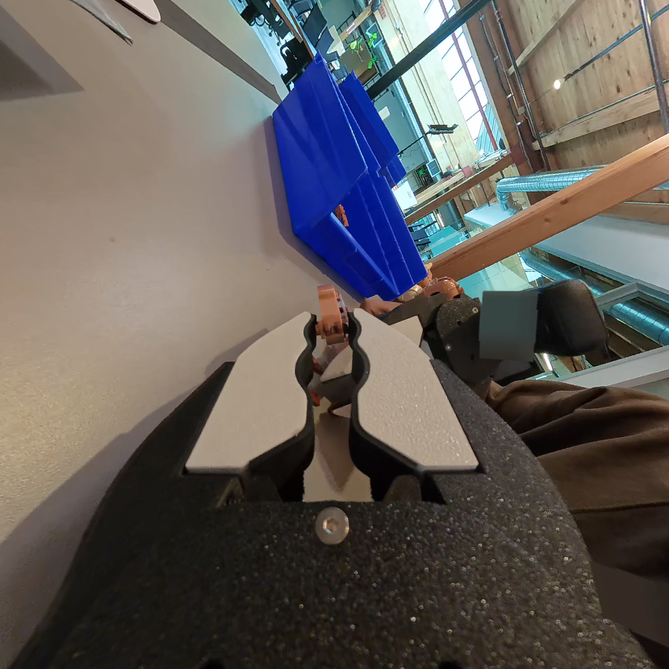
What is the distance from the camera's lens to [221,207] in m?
0.22

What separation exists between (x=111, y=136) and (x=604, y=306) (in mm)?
3733

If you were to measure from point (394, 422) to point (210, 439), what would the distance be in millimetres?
46

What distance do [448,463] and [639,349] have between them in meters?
4.79

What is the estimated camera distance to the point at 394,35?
190.29 inches

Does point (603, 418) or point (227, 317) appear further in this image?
point (603, 418)

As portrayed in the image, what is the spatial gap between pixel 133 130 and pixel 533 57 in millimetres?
5891

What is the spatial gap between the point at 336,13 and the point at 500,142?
3571mm

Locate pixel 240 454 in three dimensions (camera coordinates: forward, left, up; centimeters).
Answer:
(6.6, 2.2, -2.8)

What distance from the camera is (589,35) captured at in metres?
2.98

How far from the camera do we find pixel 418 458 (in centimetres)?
6.5

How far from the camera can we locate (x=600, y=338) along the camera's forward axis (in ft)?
0.51

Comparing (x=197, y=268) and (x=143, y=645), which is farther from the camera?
(x=197, y=268)

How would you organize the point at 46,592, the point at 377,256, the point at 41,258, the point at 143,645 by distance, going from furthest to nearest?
the point at 377,256
the point at 41,258
the point at 46,592
the point at 143,645

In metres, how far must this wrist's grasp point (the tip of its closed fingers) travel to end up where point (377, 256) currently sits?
0.36

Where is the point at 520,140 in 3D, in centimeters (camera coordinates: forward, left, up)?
(446.7, -295.8, 309.1)

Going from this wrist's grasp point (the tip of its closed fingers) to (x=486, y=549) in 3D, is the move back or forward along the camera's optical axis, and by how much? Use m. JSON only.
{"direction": "back", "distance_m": 0.098}

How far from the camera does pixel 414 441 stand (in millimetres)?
69

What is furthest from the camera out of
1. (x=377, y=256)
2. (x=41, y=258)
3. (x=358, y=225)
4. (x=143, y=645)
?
(x=358, y=225)

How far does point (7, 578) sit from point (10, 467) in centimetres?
2.7

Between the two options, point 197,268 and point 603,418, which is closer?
point 197,268

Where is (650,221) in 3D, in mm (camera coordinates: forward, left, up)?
(3109, -3495, 1256)

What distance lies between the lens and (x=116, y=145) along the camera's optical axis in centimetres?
15.7

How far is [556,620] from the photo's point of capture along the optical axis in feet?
0.13

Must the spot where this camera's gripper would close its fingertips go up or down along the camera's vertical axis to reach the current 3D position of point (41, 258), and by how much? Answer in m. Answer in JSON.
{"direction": "up", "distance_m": 0.019}

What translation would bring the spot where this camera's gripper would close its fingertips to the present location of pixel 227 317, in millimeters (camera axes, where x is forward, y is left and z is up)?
(31, 66, 1)

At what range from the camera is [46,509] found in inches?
3.20
